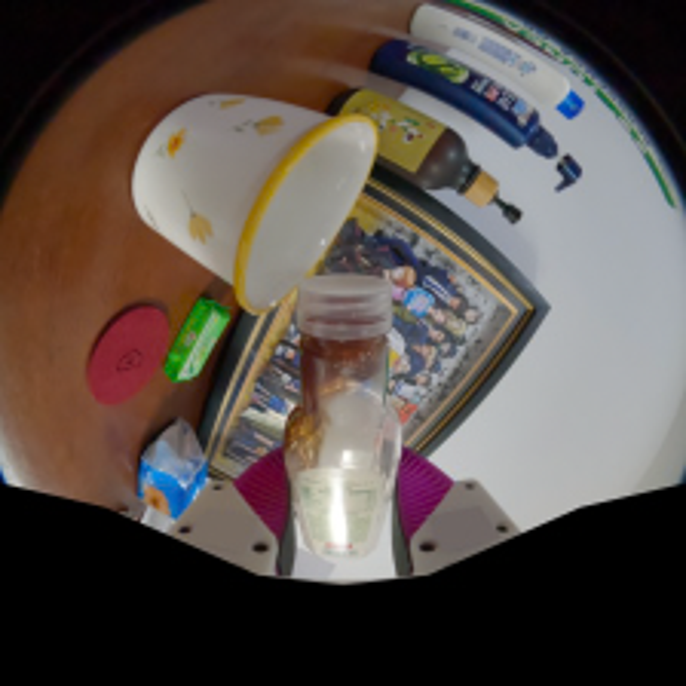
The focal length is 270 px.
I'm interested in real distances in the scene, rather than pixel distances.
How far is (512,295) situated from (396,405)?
8.80 inches

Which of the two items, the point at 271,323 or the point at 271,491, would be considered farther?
the point at 271,323

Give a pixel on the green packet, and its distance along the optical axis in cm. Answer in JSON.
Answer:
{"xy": [197, 338], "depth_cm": 20.8}

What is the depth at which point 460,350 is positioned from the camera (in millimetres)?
343

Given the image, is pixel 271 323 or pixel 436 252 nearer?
pixel 436 252

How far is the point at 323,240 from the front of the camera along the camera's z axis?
143mm

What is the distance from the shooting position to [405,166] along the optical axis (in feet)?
0.61

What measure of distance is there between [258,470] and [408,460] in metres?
0.07

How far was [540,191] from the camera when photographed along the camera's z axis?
0.28 m

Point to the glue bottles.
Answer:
[460, 99]

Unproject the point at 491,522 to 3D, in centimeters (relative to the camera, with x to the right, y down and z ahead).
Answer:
(5.1, 6.2, 6.5)

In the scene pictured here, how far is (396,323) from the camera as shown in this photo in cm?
32.0

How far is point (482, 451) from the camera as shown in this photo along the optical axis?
433 millimetres

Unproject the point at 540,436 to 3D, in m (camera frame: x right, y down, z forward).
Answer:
(0.402, 0.195, 0.410)

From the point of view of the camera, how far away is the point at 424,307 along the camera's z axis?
31.5cm

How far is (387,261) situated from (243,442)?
0.37 m

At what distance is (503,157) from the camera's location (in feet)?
0.89

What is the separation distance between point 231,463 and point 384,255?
1.487 feet

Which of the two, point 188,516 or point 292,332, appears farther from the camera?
point 292,332
